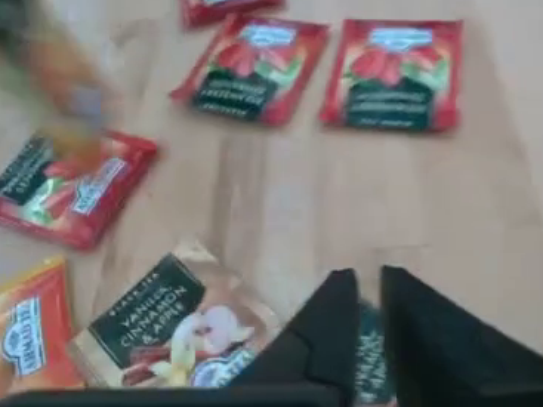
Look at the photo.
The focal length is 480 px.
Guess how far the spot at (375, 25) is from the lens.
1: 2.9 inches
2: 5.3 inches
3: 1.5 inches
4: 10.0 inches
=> 4
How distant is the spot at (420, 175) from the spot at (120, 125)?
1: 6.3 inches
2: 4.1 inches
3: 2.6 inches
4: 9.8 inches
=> 1
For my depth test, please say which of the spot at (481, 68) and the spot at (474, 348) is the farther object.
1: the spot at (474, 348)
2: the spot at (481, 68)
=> 2
